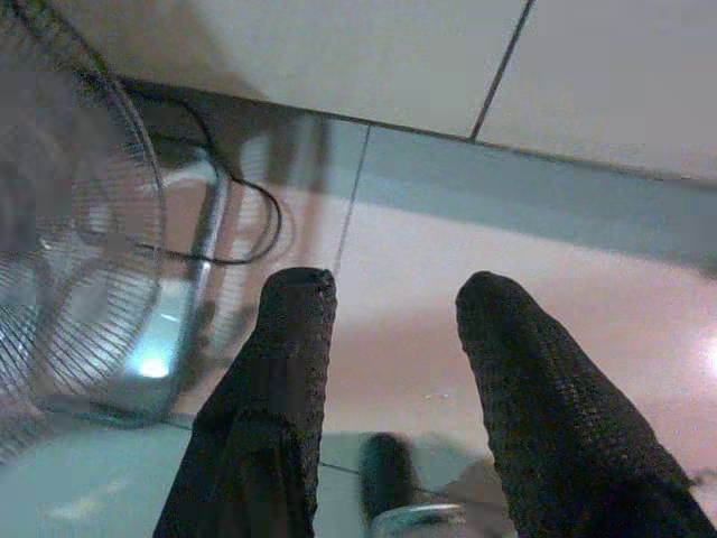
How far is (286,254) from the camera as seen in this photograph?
0.668m

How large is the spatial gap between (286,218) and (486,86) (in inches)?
13.80

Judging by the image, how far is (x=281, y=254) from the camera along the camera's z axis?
26.31 inches

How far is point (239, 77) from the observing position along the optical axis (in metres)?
0.534

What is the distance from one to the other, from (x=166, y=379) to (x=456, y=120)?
0.516 m

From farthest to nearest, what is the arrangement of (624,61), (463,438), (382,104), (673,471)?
(463,438) > (382,104) > (624,61) > (673,471)

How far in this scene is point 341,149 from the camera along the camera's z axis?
684 mm

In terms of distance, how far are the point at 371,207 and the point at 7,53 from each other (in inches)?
17.33

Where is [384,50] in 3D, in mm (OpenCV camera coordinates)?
(21, -203, 416)

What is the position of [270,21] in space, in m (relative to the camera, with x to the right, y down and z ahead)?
(-0.084, -0.229, 0.412)

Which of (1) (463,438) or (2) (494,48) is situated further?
(1) (463,438)

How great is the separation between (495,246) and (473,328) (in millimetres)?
585

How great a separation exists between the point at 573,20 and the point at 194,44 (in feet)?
1.218

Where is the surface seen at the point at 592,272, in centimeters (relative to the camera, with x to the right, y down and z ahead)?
(32.8, 0.4, 64.1)

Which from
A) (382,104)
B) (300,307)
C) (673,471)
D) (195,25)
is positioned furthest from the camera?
(382,104)

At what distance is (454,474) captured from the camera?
614 mm

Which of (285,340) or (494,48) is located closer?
(285,340)

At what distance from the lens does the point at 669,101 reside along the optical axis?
391mm

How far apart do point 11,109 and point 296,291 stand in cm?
47.0

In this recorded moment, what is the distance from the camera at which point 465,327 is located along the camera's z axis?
102 millimetres

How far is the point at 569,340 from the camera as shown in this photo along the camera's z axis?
7.5 cm

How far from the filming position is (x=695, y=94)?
14.71 inches

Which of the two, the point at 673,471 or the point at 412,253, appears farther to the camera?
the point at 412,253
